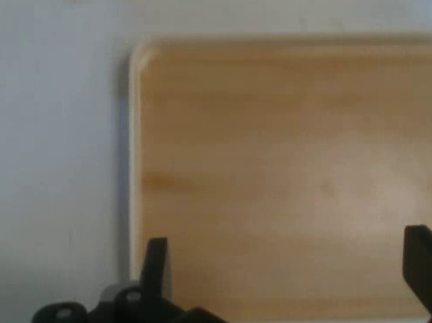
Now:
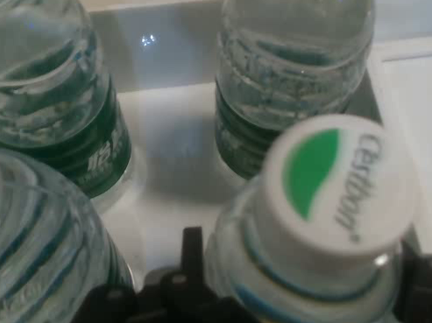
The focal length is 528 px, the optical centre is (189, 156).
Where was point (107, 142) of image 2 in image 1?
out of view
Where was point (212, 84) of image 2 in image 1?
out of view
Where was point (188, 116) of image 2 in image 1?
out of view
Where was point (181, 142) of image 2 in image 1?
out of view
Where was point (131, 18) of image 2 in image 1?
out of view
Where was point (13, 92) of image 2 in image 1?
out of view
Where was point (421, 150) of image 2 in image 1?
out of view
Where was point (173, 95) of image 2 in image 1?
out of view
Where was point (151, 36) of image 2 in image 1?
out of view
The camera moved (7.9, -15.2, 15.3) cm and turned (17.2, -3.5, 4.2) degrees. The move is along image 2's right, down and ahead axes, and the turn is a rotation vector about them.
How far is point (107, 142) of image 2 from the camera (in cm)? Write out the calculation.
Same point in image 1: out of view, so can't triangulate
Depth by eye: about 23.9 cm
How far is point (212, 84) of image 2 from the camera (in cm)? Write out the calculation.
Same point in image 1: out of view, so can't triangulate
Depth by eye: about 33.5 cm
